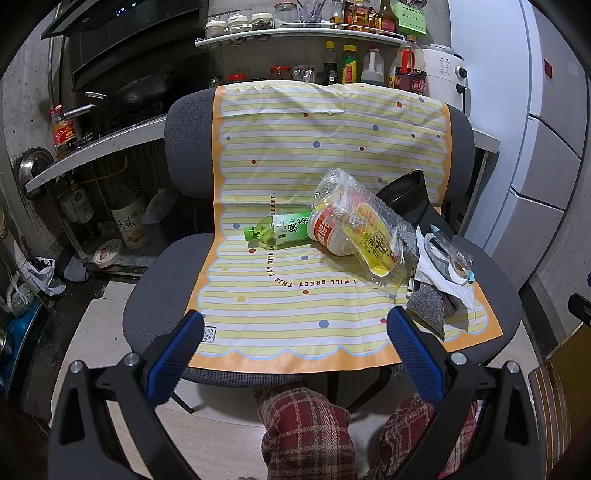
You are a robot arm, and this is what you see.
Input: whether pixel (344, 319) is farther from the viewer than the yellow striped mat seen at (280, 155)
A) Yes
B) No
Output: B)
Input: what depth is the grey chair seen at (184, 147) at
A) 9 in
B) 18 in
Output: B)
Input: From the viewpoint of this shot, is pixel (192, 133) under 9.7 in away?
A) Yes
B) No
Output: B)
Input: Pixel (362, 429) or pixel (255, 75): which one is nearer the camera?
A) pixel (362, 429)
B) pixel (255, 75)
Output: A)
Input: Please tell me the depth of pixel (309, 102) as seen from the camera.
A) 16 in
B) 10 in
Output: A)
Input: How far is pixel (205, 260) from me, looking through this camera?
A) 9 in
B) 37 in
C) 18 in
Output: C)
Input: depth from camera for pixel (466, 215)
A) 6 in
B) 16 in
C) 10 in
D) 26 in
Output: D)
